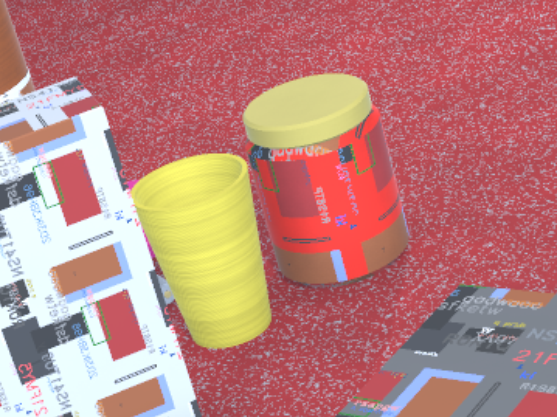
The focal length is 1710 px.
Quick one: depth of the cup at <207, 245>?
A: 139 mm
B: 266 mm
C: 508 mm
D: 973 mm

D

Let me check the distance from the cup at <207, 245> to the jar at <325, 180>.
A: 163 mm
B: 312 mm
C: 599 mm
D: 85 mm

D

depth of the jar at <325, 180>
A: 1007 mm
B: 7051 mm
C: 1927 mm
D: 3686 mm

A

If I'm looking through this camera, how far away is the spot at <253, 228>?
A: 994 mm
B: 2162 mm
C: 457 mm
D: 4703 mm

A

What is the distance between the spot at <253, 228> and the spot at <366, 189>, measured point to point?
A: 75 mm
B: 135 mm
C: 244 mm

A

